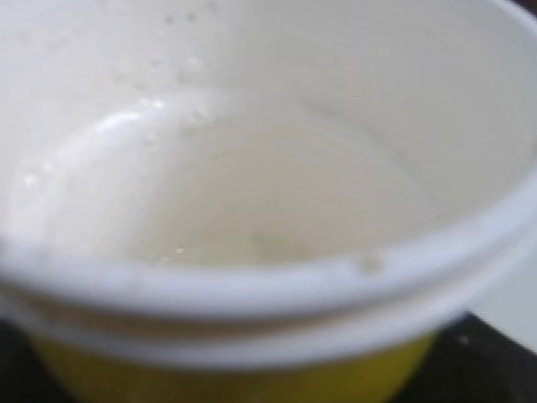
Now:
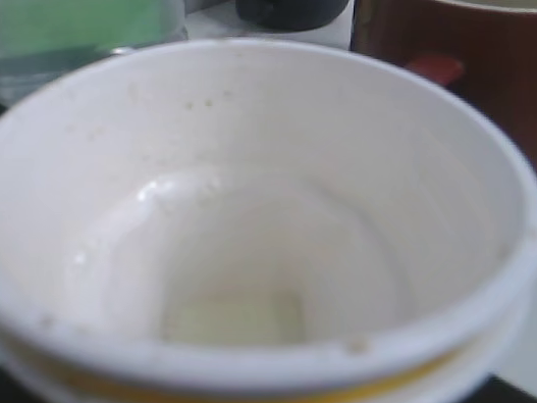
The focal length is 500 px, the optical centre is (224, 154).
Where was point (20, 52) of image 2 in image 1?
out of view
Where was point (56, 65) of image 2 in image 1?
out of view
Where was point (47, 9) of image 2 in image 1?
out of view
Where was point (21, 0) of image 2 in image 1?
out of view
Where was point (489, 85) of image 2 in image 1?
out of view
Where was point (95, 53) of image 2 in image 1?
out of view
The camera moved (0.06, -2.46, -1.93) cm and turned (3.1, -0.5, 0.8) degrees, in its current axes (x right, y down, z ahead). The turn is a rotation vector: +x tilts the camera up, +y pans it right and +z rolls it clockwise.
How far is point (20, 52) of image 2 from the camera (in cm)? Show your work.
Same point in image 1: out of view, so can't triangulate
Depth by eye ≈ 12.4 cm
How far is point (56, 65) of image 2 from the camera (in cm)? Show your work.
Same point in image 1: out of view, so can't triangulate
Depth by eye ≈ 12.3 cm
